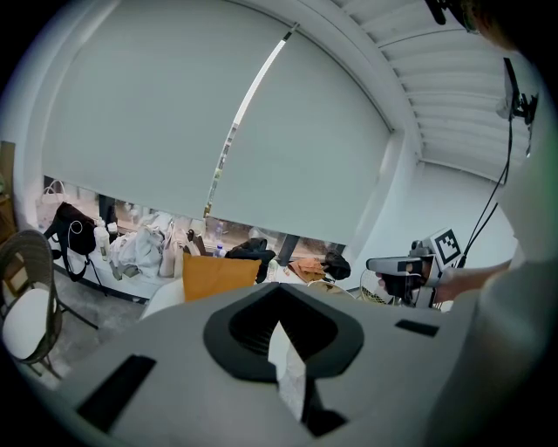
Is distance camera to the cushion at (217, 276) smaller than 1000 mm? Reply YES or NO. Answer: YES
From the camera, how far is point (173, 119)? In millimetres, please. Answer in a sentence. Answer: From where the picture was taken, point (173, 119) is about 536 mm away.
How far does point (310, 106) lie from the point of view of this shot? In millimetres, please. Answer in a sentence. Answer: Point (310, 106) has a depth from the camera of 844 mm.
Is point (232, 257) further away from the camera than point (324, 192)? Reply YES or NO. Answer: NO
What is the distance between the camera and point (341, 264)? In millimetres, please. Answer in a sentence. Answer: The range from the camera to point (341, 264) is 1457 mm.
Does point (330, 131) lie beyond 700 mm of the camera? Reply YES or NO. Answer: YES
